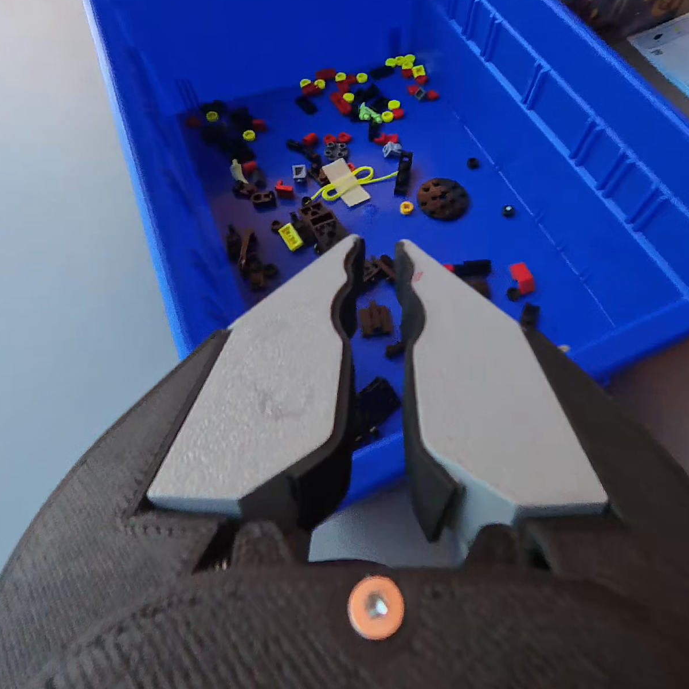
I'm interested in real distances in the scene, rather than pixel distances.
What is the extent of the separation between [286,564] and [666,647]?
0.04 m

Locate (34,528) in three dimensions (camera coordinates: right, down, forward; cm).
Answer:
(-4.0, 2.3, 6.8)

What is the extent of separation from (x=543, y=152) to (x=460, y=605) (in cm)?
25.1

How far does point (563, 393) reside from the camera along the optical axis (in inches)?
3.14

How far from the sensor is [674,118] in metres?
0.17

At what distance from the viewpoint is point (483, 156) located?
289 mm

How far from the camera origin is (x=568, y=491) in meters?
0.07

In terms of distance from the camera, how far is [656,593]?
0.06 meters

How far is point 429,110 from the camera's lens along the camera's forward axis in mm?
309

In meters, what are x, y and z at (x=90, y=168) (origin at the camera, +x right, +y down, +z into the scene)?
(-0.162, -0.117, 0.300)

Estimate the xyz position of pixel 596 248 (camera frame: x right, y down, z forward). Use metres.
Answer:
(0.135, -0.052, 0.229)

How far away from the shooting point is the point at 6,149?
0.31 m

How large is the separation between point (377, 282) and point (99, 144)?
0.698 feet

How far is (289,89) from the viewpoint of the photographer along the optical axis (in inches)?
12.59

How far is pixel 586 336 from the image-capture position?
0.24m
